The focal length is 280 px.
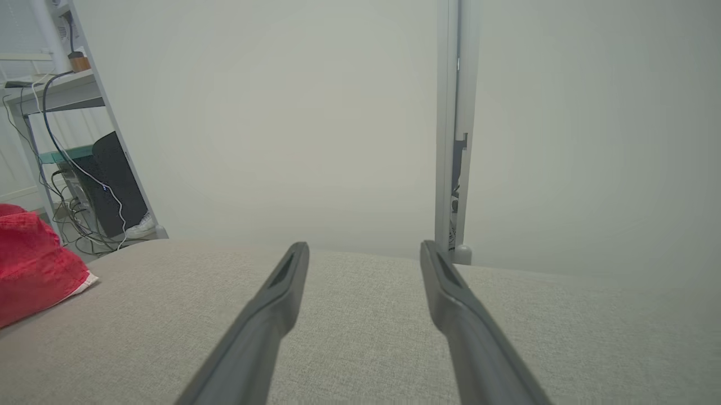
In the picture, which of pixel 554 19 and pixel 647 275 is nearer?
pixel 554 19

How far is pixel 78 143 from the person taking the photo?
82.93 inches

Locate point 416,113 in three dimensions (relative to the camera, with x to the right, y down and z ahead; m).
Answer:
(0.119, -0.233, 0.576)

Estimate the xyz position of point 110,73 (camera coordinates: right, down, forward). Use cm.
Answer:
(-72.7, -44.4, 78.1)

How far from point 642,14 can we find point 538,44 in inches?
5.92

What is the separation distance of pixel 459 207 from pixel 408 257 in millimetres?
184

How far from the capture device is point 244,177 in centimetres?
78.9

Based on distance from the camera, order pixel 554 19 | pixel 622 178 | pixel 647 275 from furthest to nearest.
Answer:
pixel 647 275 → pixel 622 178 → pixel 554 19

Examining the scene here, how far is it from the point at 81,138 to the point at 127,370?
285.9cm

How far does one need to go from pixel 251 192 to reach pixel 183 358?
60.5cm

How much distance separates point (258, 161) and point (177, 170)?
0.318m

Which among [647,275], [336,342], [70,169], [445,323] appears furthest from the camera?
[70,169]

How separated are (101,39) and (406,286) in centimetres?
106.2

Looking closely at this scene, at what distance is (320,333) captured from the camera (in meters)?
0.276

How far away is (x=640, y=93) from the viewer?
1.456ft

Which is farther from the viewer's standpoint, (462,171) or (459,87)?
(462,171)

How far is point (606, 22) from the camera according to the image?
0.423 meters

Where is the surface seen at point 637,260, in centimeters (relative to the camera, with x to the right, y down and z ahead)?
(57.7, 7.5, 55.0)

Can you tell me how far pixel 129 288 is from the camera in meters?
0.391

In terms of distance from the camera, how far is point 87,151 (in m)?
1.378

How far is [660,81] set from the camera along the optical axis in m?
0.427

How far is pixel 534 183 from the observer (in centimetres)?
56.4

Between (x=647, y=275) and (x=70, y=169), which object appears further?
(x=70, y=169)
